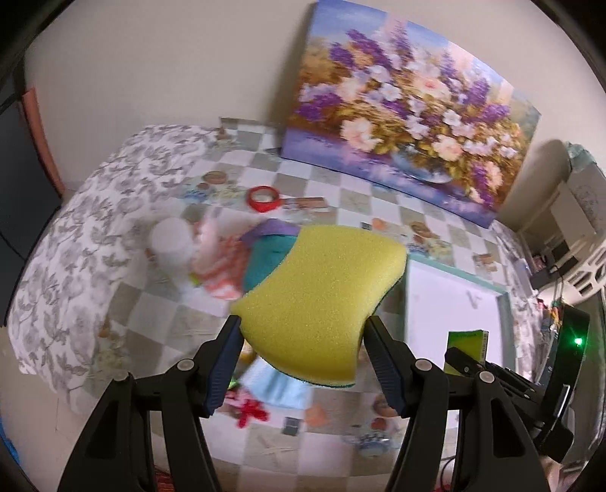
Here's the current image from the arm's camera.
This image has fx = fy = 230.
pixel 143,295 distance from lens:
11.0 inches.
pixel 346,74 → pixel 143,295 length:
20.7 inches.
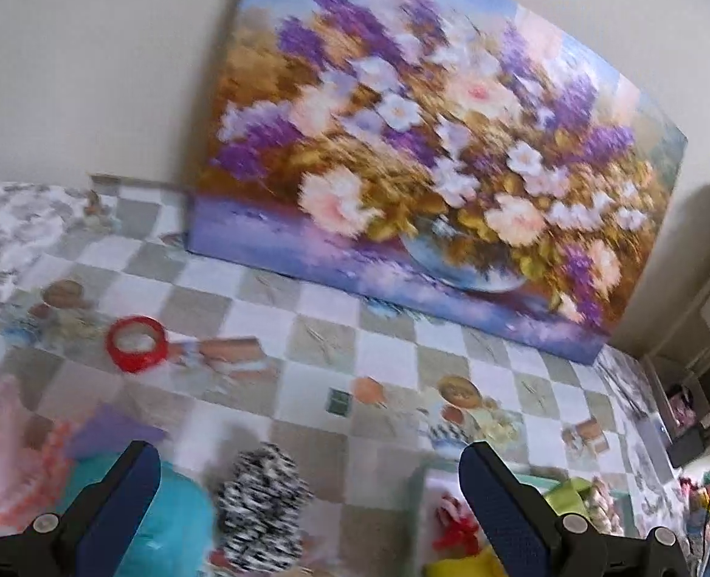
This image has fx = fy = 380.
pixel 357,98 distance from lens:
13.6 inches.
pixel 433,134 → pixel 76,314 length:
15.9 inches.
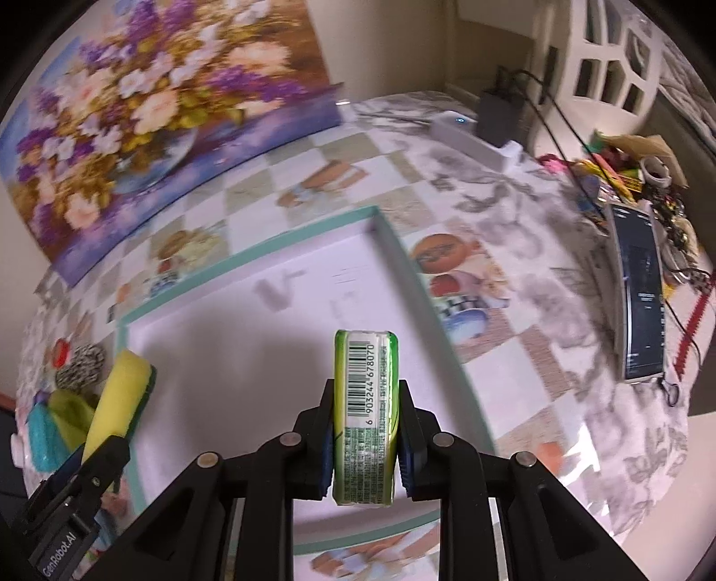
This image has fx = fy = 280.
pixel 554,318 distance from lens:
7.5 inches.
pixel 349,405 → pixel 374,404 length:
0.3 inches.
